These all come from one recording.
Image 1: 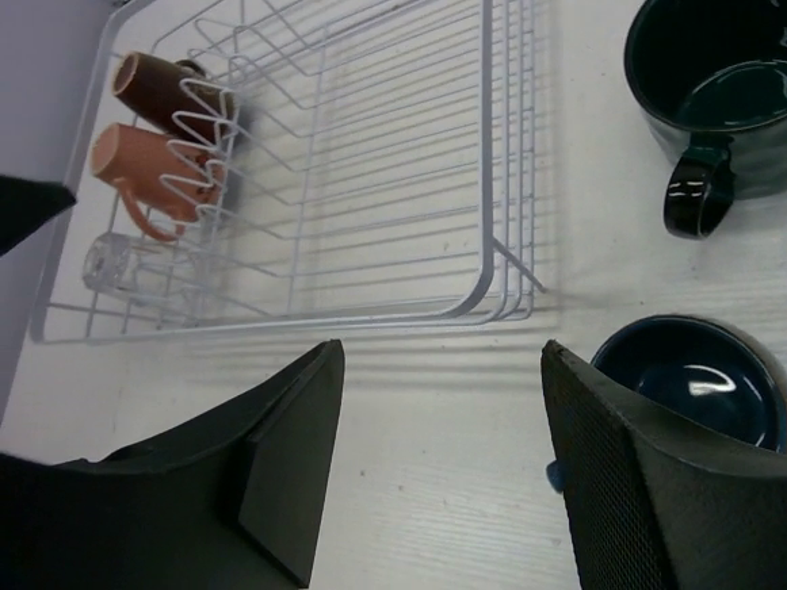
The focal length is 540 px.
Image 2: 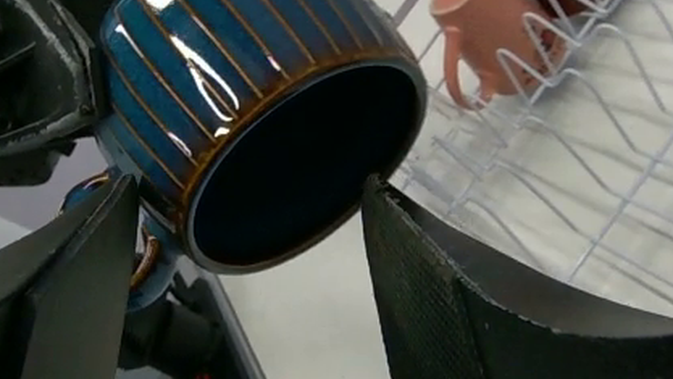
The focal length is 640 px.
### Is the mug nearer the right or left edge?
Right.

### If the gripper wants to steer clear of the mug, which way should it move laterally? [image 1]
Right.

